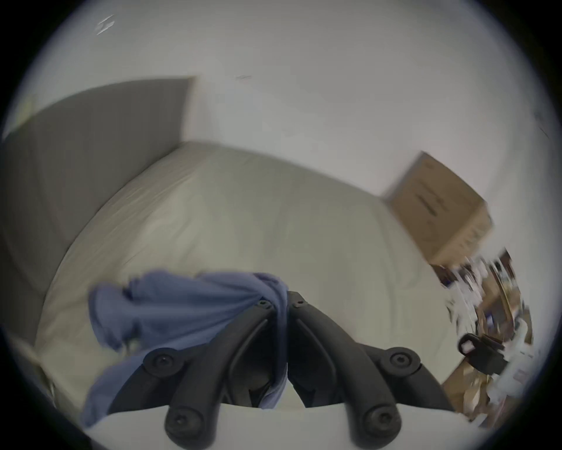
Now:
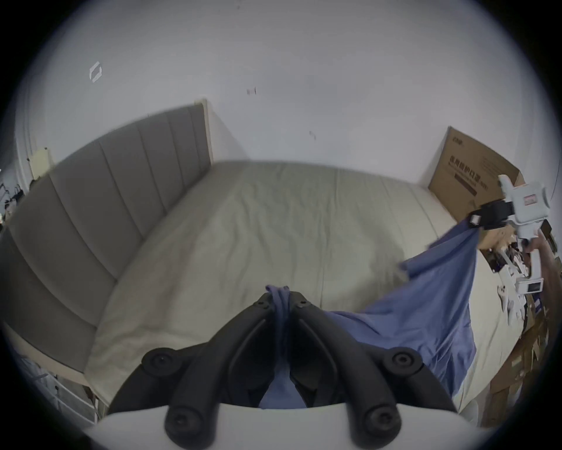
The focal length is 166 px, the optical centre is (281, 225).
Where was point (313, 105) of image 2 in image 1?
[296, 104]
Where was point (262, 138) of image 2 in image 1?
[239, 125]
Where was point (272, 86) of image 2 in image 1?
[262, 77]
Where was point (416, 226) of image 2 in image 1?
[372, 236]
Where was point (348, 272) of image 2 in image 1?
[294, 267]
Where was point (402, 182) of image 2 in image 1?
[367, 195]
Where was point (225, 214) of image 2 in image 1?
[184, 192]
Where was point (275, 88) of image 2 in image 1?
[264, 80]
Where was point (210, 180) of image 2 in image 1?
[178, 157]
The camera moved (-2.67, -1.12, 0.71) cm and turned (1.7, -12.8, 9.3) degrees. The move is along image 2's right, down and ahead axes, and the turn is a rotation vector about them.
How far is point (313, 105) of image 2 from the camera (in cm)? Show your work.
In image 1: (296, 104)
Lens distortion: too large to triangulate
Estimated depth ≈ 69.5 cm
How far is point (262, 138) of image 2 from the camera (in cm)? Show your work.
In image 1: (239, 125)
Lens distortion: too large to triangulate
Estimated depth ≈ 83.3 cm
